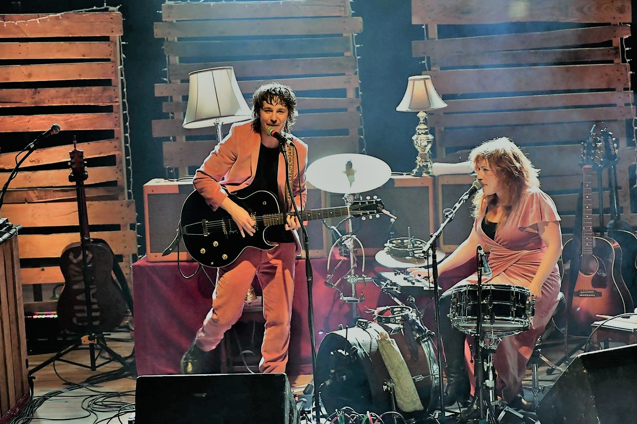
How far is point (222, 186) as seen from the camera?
38.1 feet

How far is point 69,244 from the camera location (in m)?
14.9

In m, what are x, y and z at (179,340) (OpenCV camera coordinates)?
(-1.02, 0.95, 13.08)

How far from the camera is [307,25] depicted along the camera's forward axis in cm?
1559

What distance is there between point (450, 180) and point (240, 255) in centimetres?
233

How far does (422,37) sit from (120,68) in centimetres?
311

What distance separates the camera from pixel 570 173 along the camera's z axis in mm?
15585

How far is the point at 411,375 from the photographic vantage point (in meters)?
10.7

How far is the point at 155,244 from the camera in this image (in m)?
13.1

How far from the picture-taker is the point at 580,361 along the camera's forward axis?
9.42 metres

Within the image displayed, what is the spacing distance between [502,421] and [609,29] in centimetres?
553

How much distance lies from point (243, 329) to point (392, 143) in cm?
481

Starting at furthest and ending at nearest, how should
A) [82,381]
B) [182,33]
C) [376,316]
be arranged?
[182,33], [82,381], [376,316]

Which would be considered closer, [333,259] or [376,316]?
[376,316]

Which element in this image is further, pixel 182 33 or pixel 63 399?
pixel 182 33

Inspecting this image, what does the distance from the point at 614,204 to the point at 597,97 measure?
2258mm

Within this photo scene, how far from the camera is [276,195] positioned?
11.4 metres

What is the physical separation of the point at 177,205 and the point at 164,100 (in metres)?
4.09

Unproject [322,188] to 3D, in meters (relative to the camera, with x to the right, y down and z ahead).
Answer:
(0.03, -0.16, 11.75)

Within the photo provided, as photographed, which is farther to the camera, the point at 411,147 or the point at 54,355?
the point at 411,147

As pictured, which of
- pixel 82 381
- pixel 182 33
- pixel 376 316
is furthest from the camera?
pixel 182 33

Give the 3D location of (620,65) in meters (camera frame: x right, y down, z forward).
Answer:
(2.63, -1.28, 15.42)

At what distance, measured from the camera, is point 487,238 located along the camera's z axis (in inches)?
454
